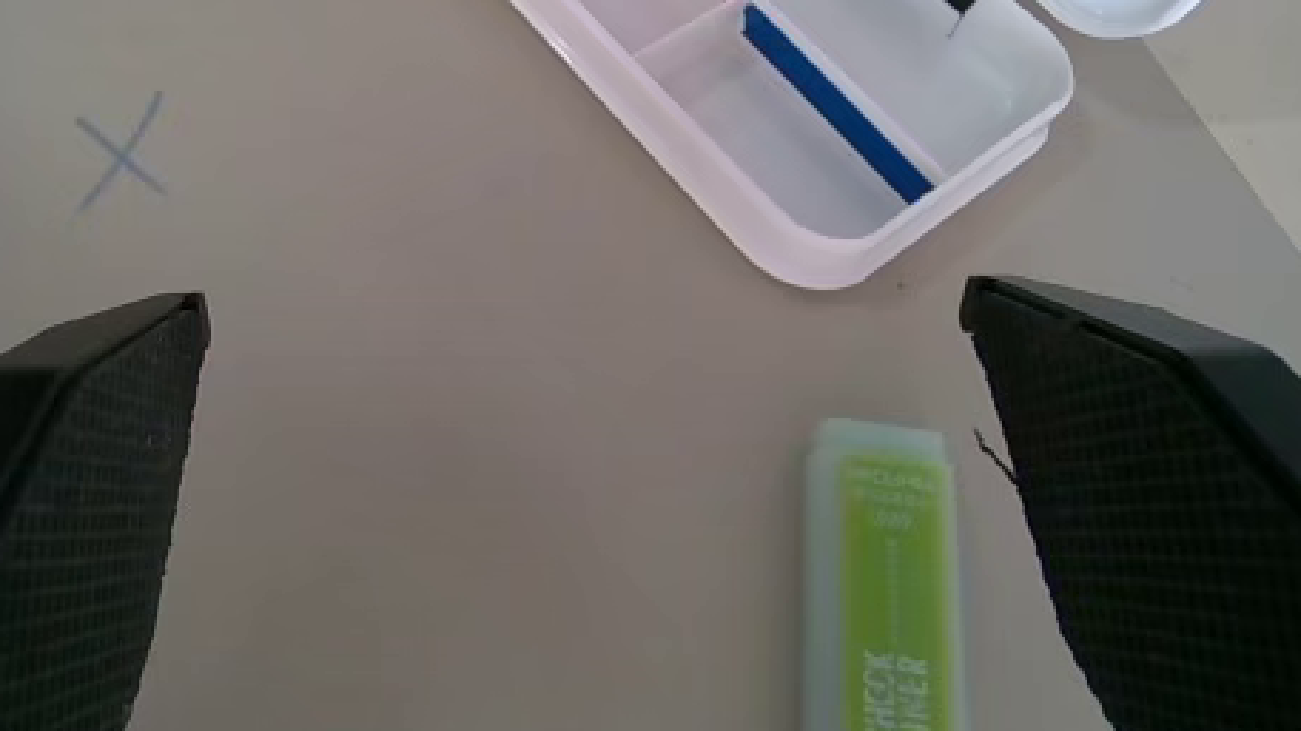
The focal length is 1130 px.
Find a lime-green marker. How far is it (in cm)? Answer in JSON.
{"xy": [892, 695], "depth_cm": 17.9}
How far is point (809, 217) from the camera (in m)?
0.239
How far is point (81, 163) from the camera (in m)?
0.235
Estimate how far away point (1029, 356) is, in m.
0.092
